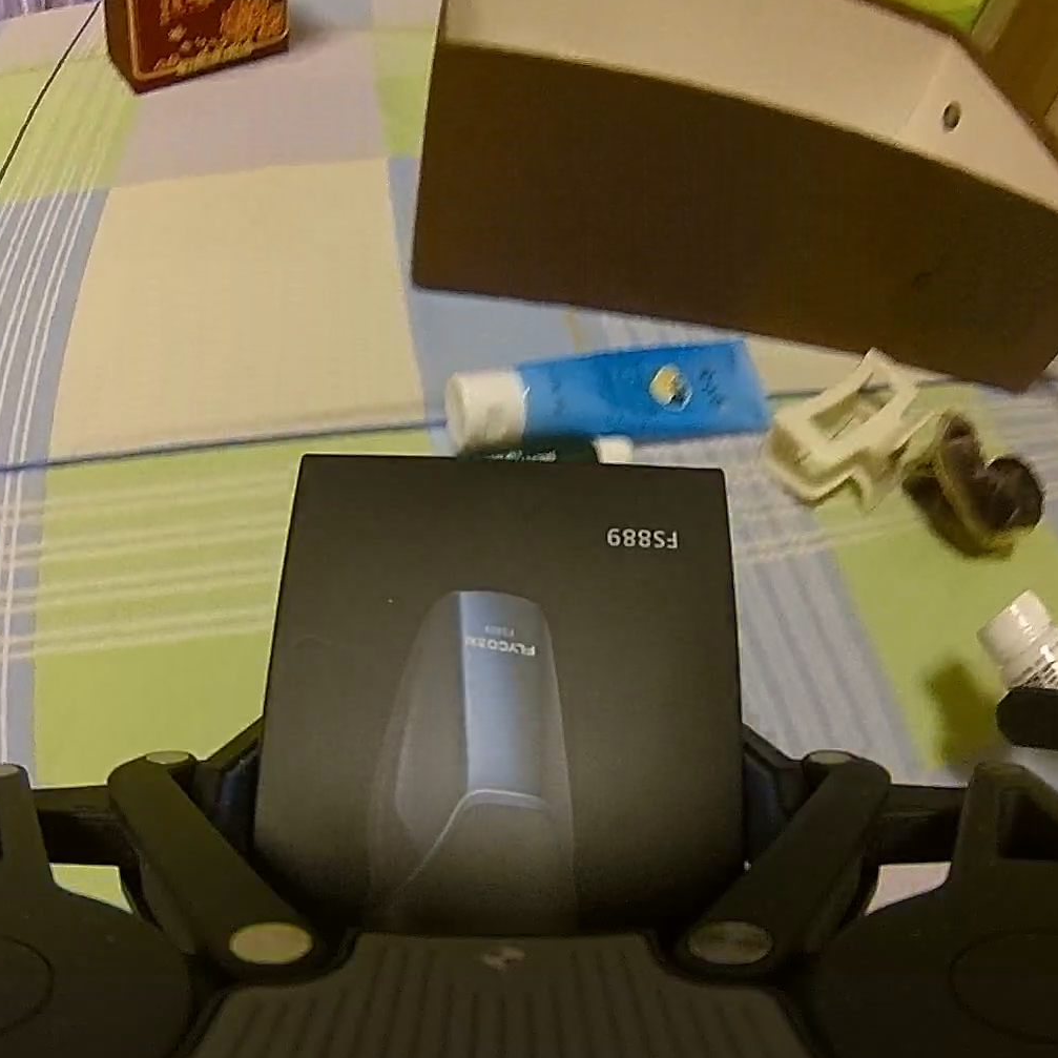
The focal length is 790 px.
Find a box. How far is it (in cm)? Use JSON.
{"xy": [504, 670], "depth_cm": 11.9}
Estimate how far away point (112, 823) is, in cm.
8.5
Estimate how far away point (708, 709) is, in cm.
11.9
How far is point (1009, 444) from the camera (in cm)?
34.7
